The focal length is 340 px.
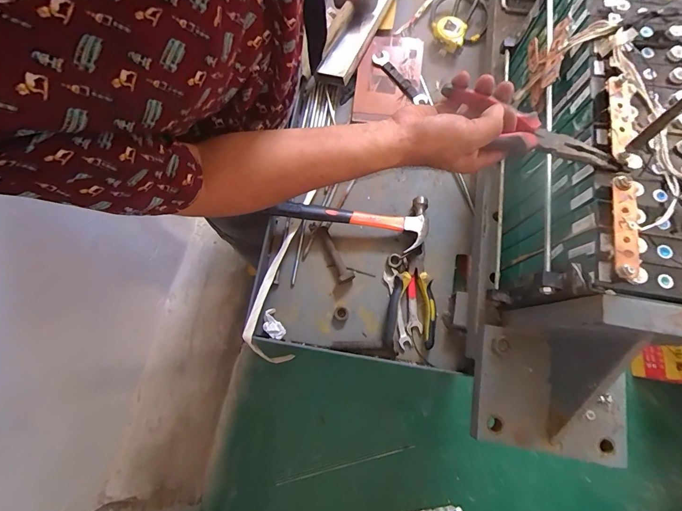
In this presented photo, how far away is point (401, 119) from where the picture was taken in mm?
352

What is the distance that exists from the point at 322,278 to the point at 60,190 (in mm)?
437

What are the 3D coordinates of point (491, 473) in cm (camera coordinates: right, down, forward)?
(52.4, 75.9, 117.8)

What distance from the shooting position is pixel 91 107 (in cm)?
20.0

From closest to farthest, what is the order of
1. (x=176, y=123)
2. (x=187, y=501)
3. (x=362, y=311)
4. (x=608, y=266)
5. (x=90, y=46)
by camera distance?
(x=90, y=46)
(x=176, y=123)
(x=608, y=266)
(x=362, y=311)
(x=187, y=501)

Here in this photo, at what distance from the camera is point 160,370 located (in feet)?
3.528

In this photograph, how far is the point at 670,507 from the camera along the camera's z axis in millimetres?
1095

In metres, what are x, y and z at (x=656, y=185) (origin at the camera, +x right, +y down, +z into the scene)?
(0.336, -0.074, 0.365)

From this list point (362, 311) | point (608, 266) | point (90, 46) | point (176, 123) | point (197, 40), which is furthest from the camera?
point (362, 311)

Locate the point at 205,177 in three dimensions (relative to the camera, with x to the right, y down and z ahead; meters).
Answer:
(-0.140, -0.081, 0.347)

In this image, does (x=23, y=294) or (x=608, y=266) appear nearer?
(x=608, y=266)

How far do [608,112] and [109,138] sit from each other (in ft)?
1.587

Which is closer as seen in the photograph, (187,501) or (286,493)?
(187,501)

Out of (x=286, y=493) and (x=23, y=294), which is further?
(x=286, y=493)

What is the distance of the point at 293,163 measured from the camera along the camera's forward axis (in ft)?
1.145

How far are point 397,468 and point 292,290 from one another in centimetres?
95.1

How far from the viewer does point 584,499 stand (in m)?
1.124

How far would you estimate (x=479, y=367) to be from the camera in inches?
19.53

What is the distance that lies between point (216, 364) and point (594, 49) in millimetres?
1220

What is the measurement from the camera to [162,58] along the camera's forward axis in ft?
0.717

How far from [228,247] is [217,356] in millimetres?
406

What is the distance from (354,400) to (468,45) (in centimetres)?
108.8

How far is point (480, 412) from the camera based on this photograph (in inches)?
18.72
